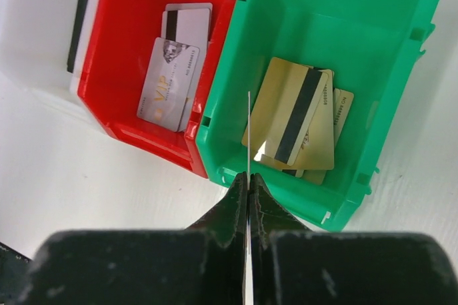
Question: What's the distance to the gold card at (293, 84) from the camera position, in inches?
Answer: 9.9 in

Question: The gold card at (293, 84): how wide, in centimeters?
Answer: 5.3 cm

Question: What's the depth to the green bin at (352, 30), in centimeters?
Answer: 24.2 cm

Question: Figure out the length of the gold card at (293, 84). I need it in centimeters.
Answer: 8.4 cm

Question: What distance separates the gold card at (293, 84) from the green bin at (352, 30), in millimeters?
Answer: 66 mm

